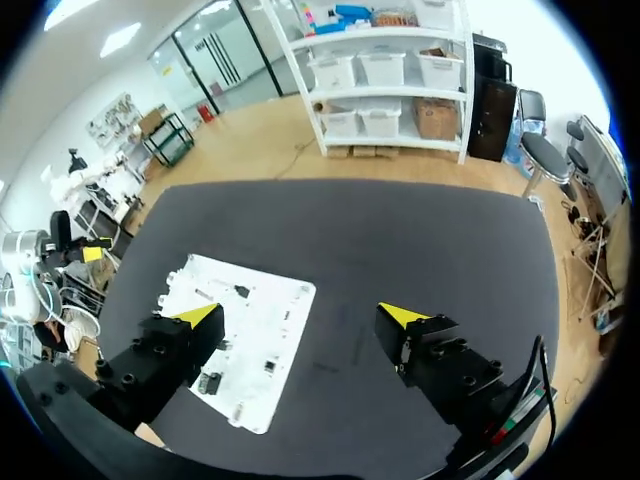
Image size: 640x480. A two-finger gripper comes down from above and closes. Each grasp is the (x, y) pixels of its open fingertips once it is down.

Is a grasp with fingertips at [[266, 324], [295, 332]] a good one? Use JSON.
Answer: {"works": false, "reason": "finger_hits_object"}

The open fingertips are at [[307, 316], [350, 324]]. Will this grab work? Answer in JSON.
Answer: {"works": false, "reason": "finger_hits_object"}

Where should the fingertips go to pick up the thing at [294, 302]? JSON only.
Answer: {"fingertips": [[281, 314], [311, 323]]}

